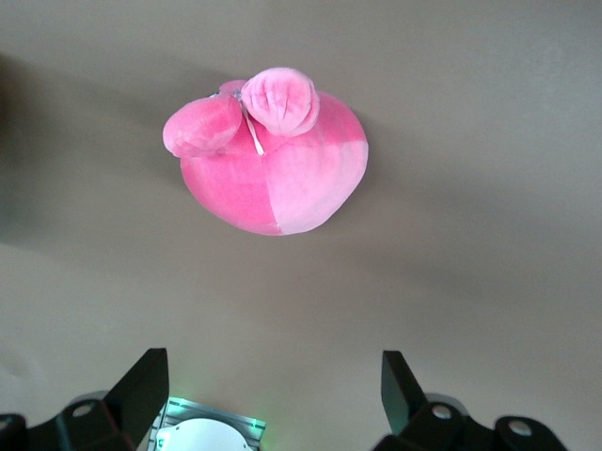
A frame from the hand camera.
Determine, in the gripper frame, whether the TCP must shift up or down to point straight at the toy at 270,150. up
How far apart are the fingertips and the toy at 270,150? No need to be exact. 17 cm
